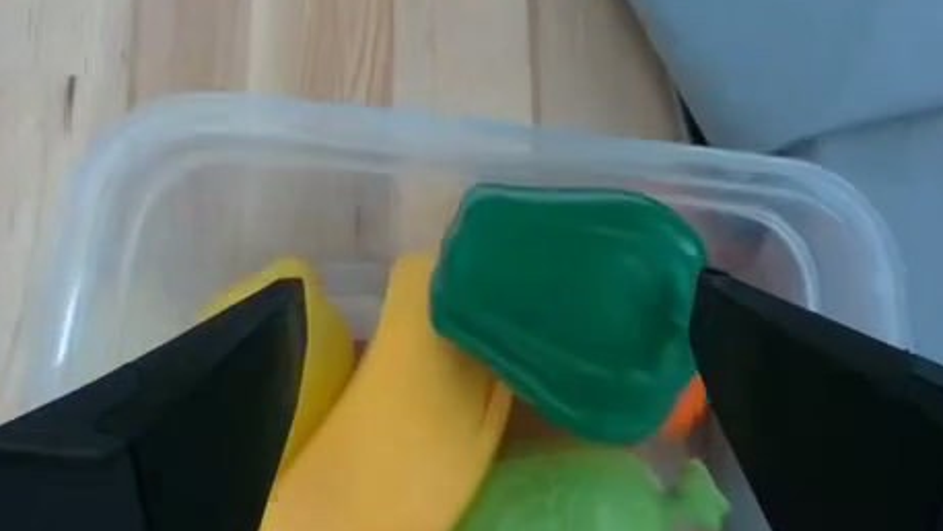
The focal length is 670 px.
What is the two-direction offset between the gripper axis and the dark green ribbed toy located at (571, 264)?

Right 0.6 inches, then up 0.0 inches

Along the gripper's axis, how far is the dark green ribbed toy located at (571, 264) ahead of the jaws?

0.5 inches

